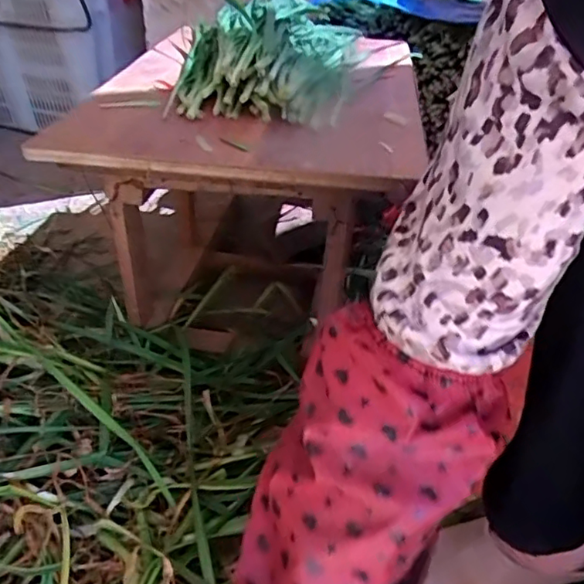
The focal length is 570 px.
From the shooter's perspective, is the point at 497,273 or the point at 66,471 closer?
the point at 497,273

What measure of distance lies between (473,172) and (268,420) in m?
0.44

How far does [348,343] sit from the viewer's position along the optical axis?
0.30 meters

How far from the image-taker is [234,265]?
2.786ft

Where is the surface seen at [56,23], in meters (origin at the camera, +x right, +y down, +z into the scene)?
(-0.420, -0.477, 1.014)

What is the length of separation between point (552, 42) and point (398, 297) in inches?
5.22

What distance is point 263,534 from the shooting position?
1.073 ft

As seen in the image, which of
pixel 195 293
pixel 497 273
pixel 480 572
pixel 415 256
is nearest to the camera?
pixel 497 273

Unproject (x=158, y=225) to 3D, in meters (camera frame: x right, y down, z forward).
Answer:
(-0.233, -0.117, 0.999)

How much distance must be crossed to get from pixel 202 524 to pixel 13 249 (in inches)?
23.01

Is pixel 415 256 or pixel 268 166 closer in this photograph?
pixel 415 256

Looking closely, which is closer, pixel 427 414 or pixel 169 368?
pixel 427 414

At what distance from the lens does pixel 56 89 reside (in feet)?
3.84

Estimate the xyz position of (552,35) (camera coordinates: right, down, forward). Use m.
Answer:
(0.097, -0.095, 0.212)

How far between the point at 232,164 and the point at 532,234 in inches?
12.91

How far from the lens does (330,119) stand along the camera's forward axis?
63.4cm

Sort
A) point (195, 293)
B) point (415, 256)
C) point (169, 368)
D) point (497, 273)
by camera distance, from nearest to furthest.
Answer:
1. point (497, 273)
2. point (415, 256)
3. point (169, 368)
4. point (195, 293)

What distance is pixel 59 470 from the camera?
50.1 cm

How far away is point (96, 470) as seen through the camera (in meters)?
0.53

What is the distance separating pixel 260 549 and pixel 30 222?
83.0 cm

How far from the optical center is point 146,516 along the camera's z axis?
514mm

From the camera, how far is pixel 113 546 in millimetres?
483

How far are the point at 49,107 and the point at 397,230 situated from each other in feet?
3.73
